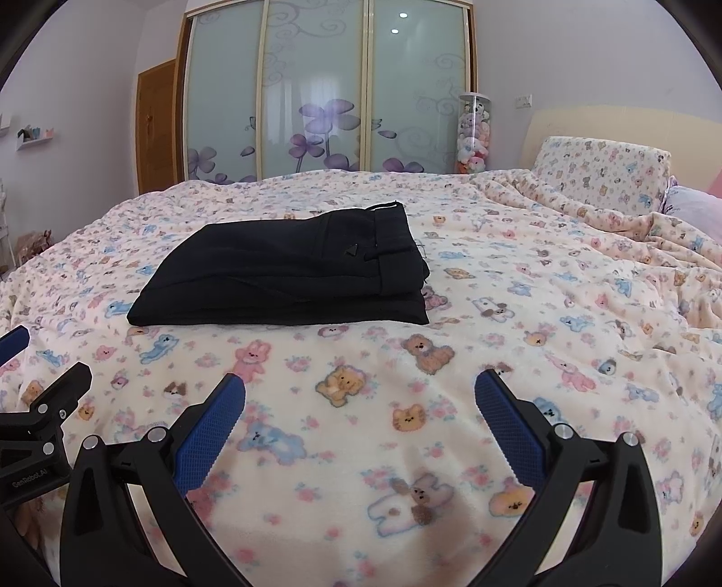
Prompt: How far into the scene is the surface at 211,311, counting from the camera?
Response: Close to 0.241 metres.

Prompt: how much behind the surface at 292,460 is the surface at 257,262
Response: Close to 0.151 metres.

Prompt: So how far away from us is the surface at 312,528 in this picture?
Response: 0.092 metres or so.

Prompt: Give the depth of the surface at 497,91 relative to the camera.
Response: About 1.488 metres.

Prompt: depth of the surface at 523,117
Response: 1.297 metres or so.

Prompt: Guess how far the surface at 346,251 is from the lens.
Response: Close to 0.314 metres.

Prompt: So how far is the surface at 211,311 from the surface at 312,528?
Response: Best guess: 0.212 metres.

